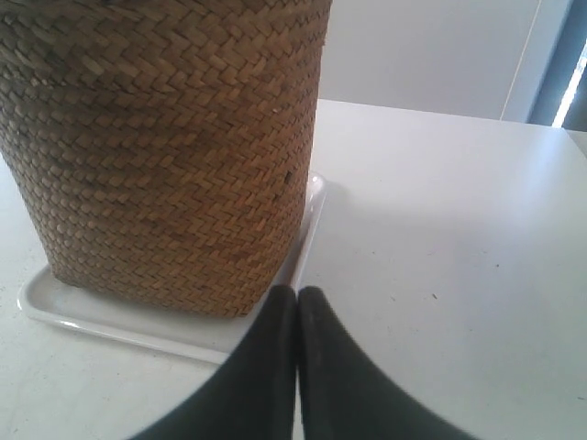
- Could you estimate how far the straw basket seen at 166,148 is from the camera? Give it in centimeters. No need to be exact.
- About 24 centimeters
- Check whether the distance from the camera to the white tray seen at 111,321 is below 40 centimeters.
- Yes
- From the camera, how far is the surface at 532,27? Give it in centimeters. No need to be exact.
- About 68 centimeters
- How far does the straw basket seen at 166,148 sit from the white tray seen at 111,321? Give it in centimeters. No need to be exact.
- About 16 centimeters
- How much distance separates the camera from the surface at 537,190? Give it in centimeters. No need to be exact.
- About 52 centimeters
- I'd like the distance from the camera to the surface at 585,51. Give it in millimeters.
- About 682 millimeters
